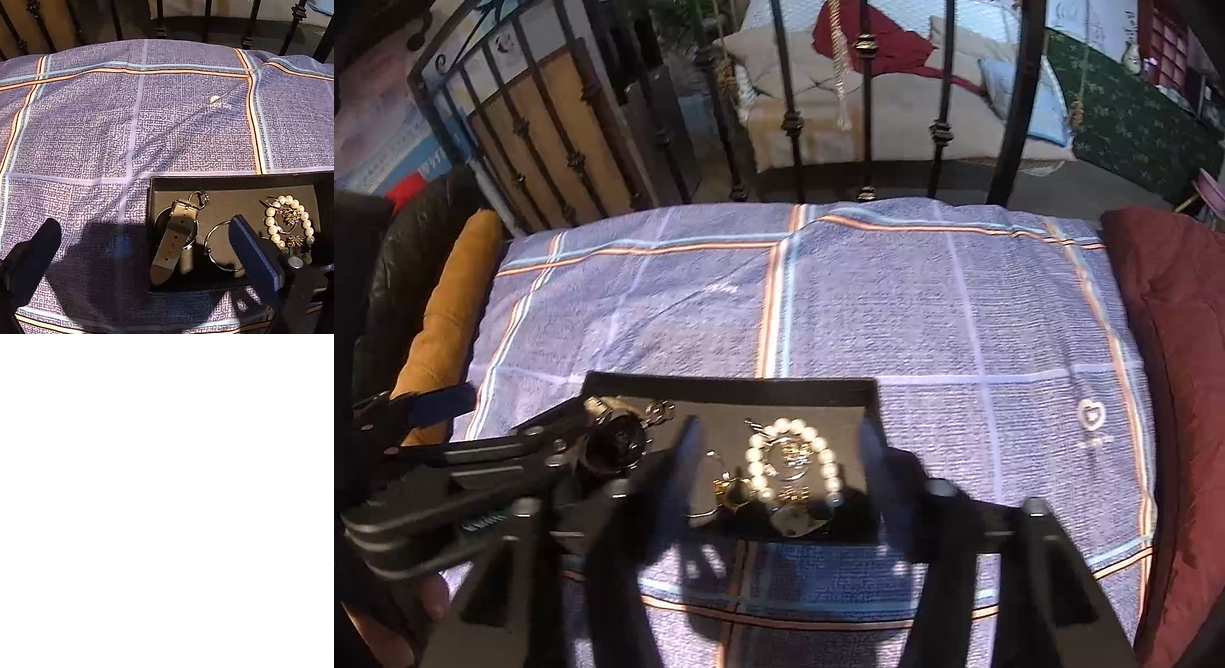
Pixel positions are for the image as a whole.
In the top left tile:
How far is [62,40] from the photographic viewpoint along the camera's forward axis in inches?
20.36

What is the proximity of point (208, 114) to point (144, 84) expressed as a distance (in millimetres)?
94

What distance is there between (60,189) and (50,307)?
0.128 meters

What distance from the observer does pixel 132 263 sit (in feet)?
0.615

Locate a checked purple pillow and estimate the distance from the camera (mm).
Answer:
(131, 137), 236 mm

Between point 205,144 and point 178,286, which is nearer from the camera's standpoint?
point 178,286

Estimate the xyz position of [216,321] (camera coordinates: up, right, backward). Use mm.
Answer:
(-147, 51, -169)

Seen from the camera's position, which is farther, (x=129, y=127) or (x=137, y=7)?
(x=137, y=7)

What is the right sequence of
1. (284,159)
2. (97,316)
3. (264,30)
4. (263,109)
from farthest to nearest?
1. (264,30)
2. (263,109)
3. (284,159)
4. (97,316)

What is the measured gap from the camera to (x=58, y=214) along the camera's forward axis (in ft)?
0.665

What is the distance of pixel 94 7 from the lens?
0.968 metres

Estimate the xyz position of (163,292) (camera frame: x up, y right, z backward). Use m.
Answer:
(-0.098, -0.001, -0.152)

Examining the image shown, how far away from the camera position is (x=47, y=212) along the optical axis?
201mm

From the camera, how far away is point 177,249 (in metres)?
0.148

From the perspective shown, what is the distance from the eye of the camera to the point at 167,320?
16.8 centimetres

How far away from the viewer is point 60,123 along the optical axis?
0.798 feet

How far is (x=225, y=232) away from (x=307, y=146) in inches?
6.12

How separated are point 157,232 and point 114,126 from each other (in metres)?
0.123
